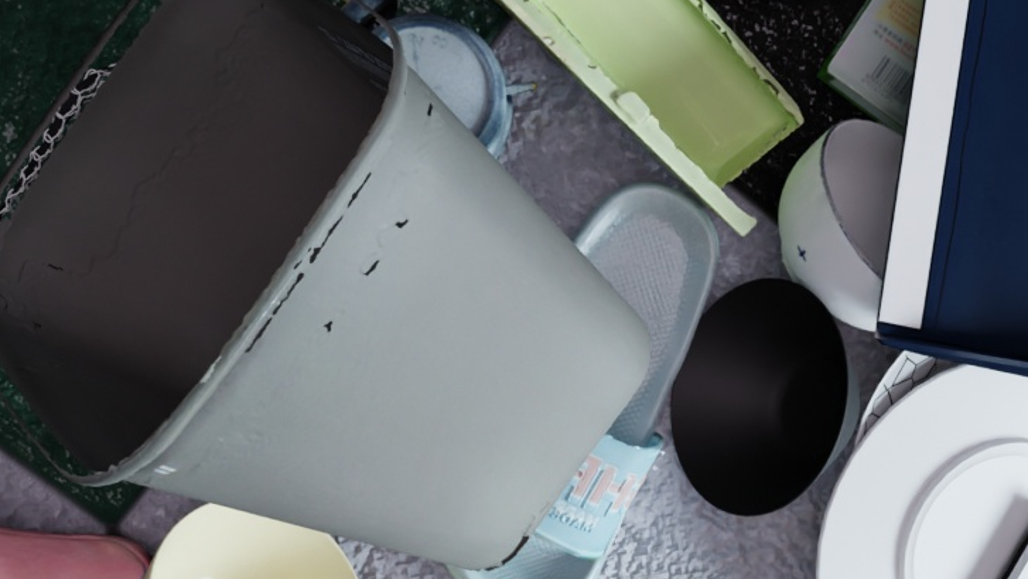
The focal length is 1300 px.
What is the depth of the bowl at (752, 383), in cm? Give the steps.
Endpoints: (759, 278), (759, 516)
Real span ≈ 12.6 cm
Span in pixels = 516 − 278 = 238 px
Depth = focal length × real span ÷ span in pixels = 1300 × 12.6 ÷ 238 = 68.8 cm
